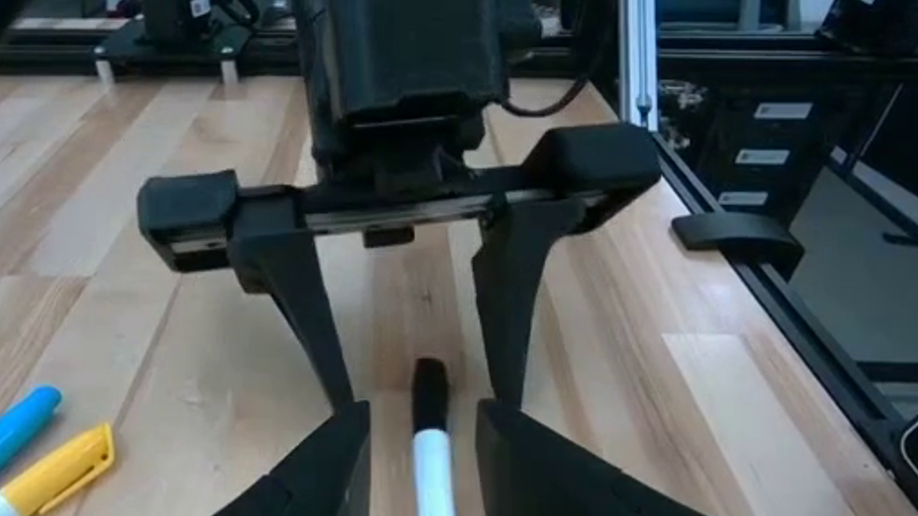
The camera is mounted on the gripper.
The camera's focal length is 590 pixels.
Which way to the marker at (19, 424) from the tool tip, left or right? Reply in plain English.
Pretty sure it's left.
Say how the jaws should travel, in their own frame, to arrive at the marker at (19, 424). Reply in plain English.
Shift 135 mm to the left, 46 mm down and 83 mm forward.
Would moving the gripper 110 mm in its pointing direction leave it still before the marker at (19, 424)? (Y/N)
N
